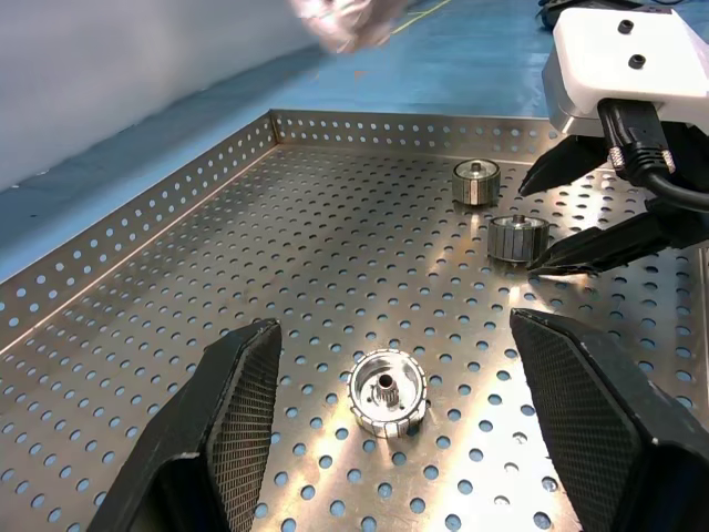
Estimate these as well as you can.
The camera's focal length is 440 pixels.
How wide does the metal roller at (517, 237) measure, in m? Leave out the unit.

0.035

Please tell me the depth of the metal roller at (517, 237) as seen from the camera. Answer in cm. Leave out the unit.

25.9

